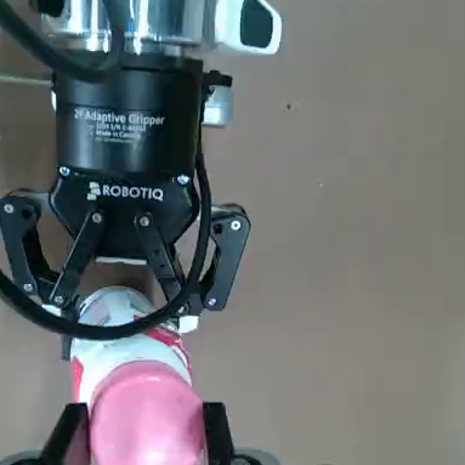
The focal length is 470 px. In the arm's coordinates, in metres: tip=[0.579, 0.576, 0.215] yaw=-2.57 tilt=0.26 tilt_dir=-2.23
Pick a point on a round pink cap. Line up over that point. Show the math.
Round pink cap: pixel (147, 418)
Where the gripper would land: (146, 417)
Gap right in the picture ≈ 0.001 m
Gap up in the picture ≈ -0.001 m
Picture right, in the arm's axes = (cos(yaw), sin(yaw)) = (cos(-2.57), sin(-2.57)) = (-0.841, -0.541)
Picture up, in the arm's axes = (-sin(yaw), cos(yaw)) = (0.541, -0.841)
Move = gap right × picture right + gap up × picture up = 0.001 × (-0.841, -0.541) + (-0.001) × (0.541, -0.841) = (-0.001, 0.000) m
Goal = tip + move = (0.579, 0.576) + (-0.001, 0.000) = (0.578, 0.576) m
Length of the move = √((-0.001)² + 0.000²) = 0.001 m
Already lined up (within 0.02 m)? 0.001 < 0.02, so yes
